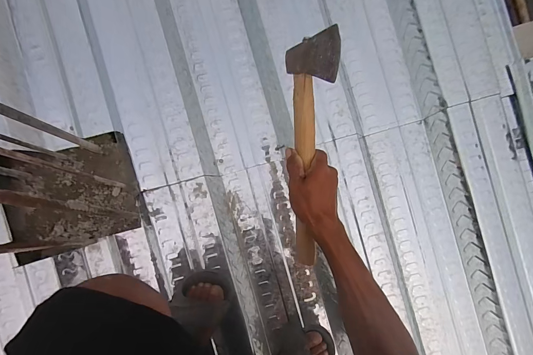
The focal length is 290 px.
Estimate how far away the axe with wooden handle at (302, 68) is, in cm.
43.3
